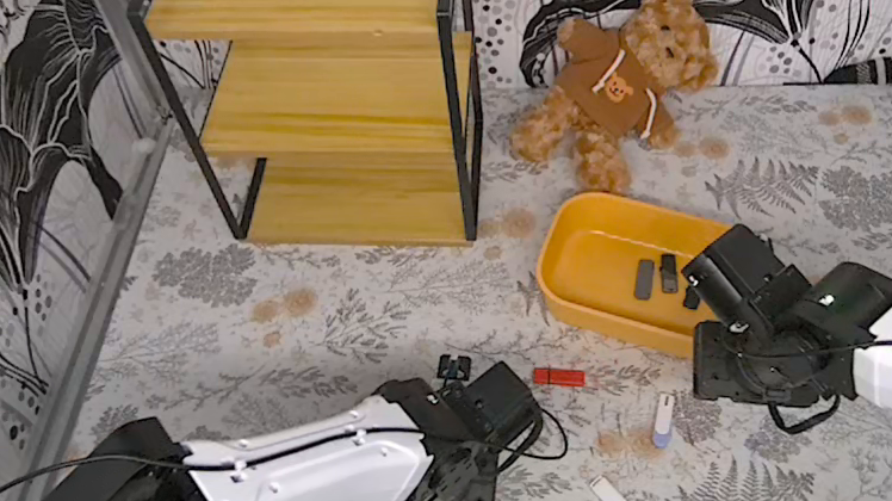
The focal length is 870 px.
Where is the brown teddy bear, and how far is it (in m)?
(620, 86), 1.122 m
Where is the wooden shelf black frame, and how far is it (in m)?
(318, 63), 1.039 m
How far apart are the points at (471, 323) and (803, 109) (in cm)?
56.2
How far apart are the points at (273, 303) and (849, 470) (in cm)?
66.2
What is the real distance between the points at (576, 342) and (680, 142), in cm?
34.0
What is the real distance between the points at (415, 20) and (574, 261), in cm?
38.3
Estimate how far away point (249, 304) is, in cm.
102.8
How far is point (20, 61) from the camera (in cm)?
94.9
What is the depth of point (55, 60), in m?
1.029
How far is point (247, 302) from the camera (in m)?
1.028
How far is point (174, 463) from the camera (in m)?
0.479
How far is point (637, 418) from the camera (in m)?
0.933
